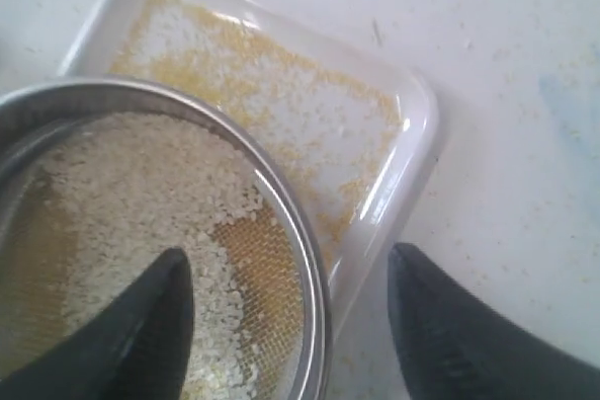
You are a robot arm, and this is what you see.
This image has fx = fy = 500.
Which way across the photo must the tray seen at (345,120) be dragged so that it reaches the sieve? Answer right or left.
left
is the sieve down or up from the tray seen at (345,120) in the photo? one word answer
down
